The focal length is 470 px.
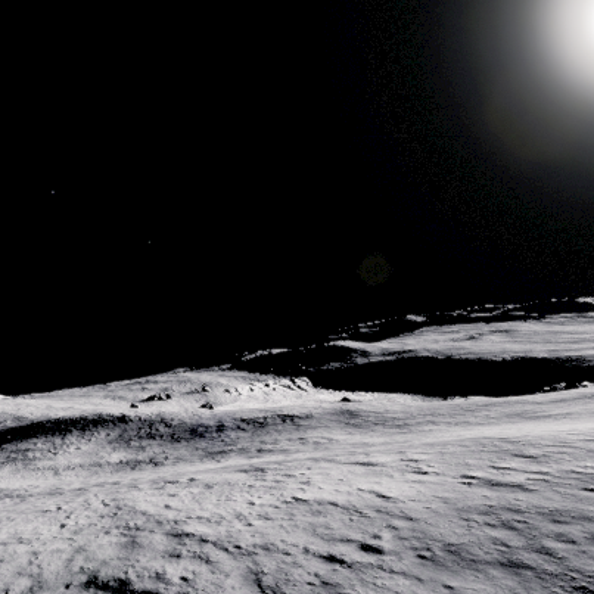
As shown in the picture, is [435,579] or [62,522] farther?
[62,522]

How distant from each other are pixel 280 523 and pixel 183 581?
358cm

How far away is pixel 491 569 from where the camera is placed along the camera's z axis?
9673 mm

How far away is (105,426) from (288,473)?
67568 millimetres

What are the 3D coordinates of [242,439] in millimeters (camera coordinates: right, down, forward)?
(-6686, 18311, 57055)

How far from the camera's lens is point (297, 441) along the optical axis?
169 feet

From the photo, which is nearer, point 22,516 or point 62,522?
point 62,522

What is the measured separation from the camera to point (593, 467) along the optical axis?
51.9 ft

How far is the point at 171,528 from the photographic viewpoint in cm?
1406

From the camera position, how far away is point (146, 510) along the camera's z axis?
54.7 feet

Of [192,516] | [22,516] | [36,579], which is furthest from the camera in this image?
[22,516]

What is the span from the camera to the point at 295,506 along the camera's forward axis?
49.5 feet

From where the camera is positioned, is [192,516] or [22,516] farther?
[22,516]

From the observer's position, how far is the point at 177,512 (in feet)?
52.1

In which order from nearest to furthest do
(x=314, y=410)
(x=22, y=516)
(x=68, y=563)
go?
(x=68, y=563)
(x=22, y=516)
(x=314, y=410)

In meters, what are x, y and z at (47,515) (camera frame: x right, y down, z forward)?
(-9.82, 8.81, 18.09)

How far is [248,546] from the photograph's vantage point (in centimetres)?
1212

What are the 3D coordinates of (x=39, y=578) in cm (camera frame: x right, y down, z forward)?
(-656, 728, 1150)

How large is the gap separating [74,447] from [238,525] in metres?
62.1

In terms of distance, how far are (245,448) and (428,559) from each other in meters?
43.4

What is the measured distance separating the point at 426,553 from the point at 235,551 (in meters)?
4.91

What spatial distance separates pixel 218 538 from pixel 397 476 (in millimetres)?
7597

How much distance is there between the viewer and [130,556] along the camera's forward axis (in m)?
12.2
